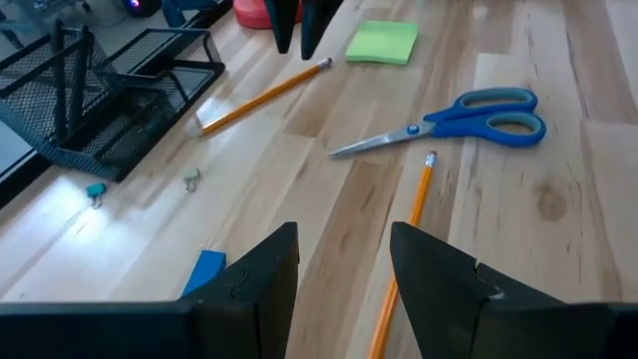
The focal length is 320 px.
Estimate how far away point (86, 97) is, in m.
0.327
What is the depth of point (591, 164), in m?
0.248
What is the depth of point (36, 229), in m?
0.294
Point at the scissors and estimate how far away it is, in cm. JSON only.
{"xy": [471, 119], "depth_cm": 28.5}
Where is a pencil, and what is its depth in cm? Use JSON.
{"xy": [295, 80], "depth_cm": 38.2}
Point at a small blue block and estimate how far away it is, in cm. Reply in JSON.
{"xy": [211, 260], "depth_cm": 24.1}
